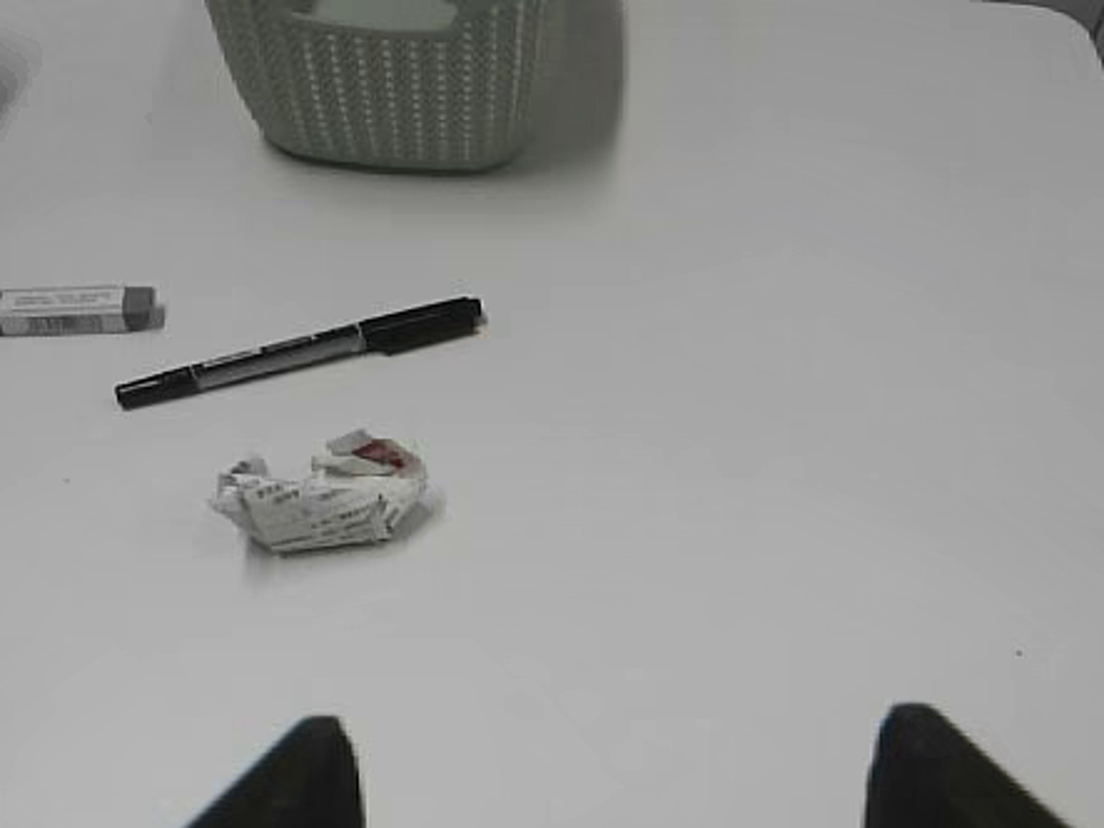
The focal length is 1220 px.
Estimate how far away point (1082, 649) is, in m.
0.413
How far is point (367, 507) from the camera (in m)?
0.402
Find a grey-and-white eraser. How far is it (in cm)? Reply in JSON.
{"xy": [36, 310], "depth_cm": 45.5}
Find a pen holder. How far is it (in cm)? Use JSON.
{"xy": [399, 86], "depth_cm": 49.3}
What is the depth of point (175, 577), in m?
0.400
